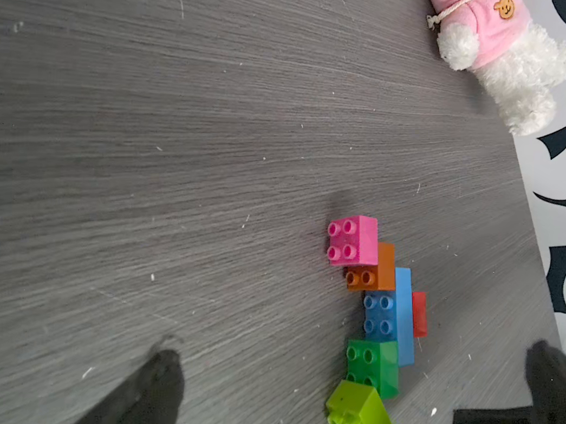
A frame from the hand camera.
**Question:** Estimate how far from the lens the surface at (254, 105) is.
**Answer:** 25.4 cm

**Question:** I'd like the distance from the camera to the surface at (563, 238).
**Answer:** 56.9 cm

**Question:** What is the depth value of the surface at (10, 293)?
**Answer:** 17.3 cm

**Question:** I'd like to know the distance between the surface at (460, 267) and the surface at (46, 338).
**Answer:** 36.4 cm

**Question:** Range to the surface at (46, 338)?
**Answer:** 17.8 cm

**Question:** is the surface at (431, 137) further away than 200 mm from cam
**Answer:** yes

